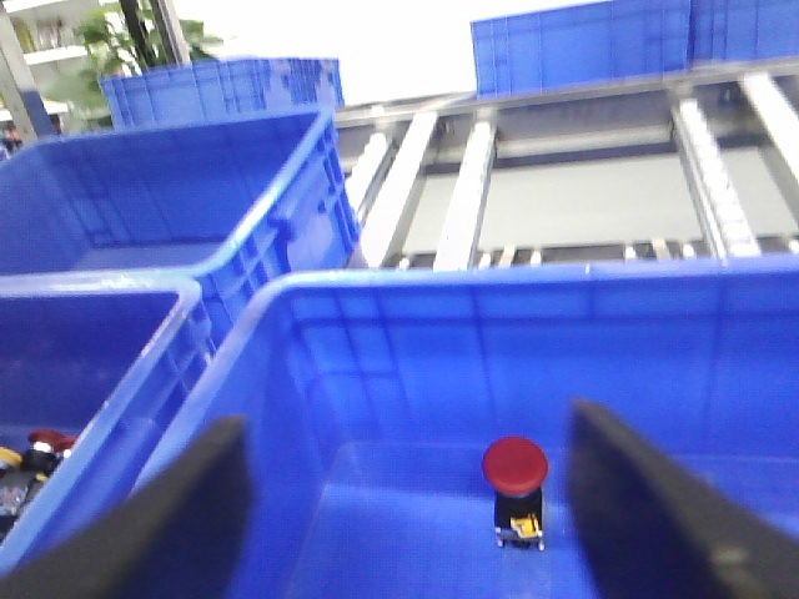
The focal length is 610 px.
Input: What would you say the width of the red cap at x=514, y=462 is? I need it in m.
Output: 0.036m
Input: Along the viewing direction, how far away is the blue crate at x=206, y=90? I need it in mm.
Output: 1349mm
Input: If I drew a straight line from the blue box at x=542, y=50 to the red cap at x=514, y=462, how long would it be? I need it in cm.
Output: 97.5cm
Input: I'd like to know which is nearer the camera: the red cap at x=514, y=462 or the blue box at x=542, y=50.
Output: The red cap
